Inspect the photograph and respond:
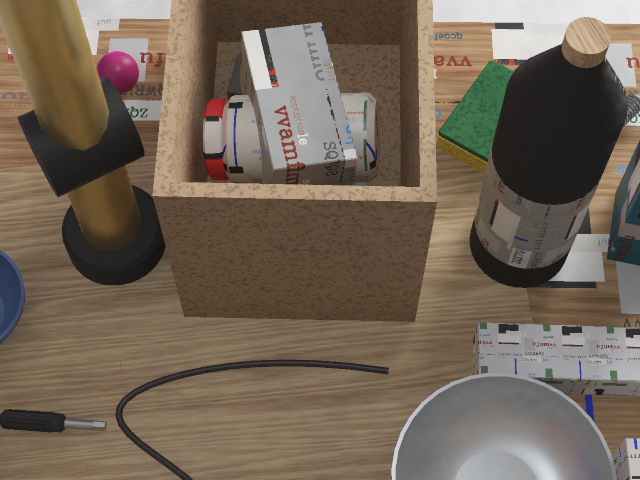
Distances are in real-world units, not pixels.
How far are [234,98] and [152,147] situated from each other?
17.8 cm

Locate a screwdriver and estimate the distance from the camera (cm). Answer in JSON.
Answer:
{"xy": [45, 421], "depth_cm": 98.2}

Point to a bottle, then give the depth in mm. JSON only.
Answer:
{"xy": [548, 157], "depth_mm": 855}

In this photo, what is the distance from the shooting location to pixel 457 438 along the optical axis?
985 millimetres

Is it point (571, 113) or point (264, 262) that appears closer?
point (571, 113)

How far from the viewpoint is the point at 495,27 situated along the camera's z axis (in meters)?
1.18

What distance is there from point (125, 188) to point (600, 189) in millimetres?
434

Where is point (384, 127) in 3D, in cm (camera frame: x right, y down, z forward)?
(6.0, -10.5, 112.3)

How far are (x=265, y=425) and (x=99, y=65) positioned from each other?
14.79 inches

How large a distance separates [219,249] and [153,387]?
0.16 metres

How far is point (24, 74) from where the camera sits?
0.80 metres

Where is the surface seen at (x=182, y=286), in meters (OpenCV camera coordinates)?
(-0.113, 0.038, 0.983)

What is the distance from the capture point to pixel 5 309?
1039mm

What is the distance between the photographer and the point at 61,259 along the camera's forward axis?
106.5 cm

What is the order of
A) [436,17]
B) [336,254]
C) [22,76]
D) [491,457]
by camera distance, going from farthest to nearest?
[436,17]
[491,457]
[336,254]
[22,76]

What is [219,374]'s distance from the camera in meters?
1.02

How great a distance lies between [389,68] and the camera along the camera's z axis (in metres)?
1.15

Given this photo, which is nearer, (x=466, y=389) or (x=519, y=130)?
(x=519, y=130)

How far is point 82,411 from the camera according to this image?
1003 millimetres
